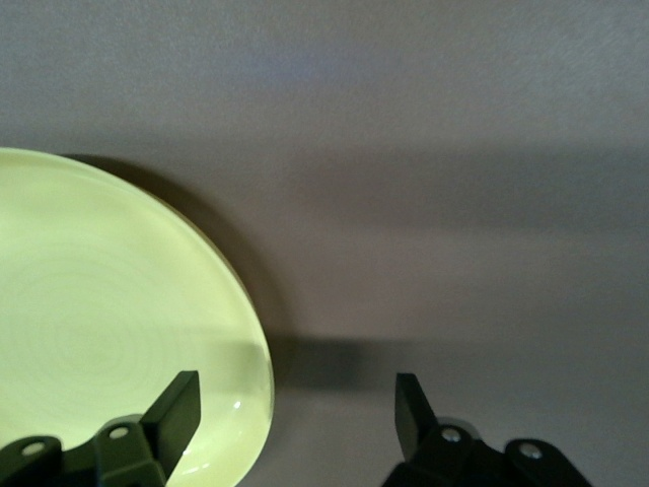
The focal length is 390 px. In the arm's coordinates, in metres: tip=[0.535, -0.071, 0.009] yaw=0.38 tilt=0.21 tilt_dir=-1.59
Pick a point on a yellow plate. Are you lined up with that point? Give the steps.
Yellow plate: pixel (120, 299)
Going straight down, the gripper lands at: (304, 371)
Error right in the picture ~ -0.077 m
Error up in the picture ~ 0.036 m
Picture right, in the arm's axes = (cos(yaw), sin(yaw)) = (cos(0.38), sin(0.38)) = (0.929, 0.371)
Picture up, in the arm's axes = (-sin(yaw), cos(yaw)) = (-0.371, 0.929)
Move = error right * picture right + error up * picture up = -0.077 * (0.929, 0.371) + 0.036 * (-0.371, 0.929) = (-0.085, 0.005) m
Target = tip + move = (0.535, -0.071) + (-0.085, 0.005) = (0.450, -0.066) m
Distance to move = sqrt((-0.085)**2 + 0.005**2) = 0.085 m
Lined up (within 0.02 m)? 0.085 >= 0.02, so no
